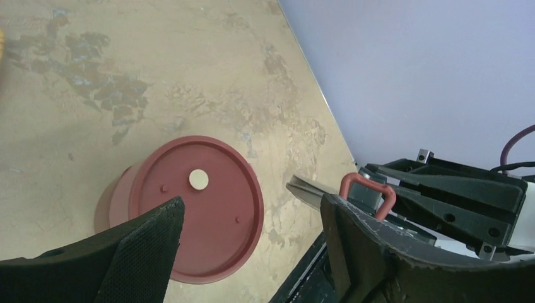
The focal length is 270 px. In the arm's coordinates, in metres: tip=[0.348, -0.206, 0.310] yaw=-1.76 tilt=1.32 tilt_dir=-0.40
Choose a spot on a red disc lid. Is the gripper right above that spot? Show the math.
Red disc lid: pixel (223, 217)
Going straight down, the gripper lands at: (117, 238)
Error right in the image ≈ 0.064 m
Error up in the image ≈ 0.015 m
Image right, in the arm's axes = (cos(yaw), sin(yaw)) = (cos(-1.76), sin(-1.76)) = (-0.188, -0.982)
Image up, in the arm's axes = (-sin(yaw), cos(yaw)) = (0.982, -0.188)
Move = error right * image right + error up * image up = 0.064 * (-0.188, -0.982) + 0.015 * (0.982, -0.188) = (0.003, -0.066) m
Target = tip + move = (0.348, -0.206) + (0.003, -0.066) = (0.351, -0.272) m
Length of the move = sqrt(0.003^2 + (-0.066)^2) = 0.066 m
Lined up (within 0.02 m)? 0.066 >= 0.02, so no
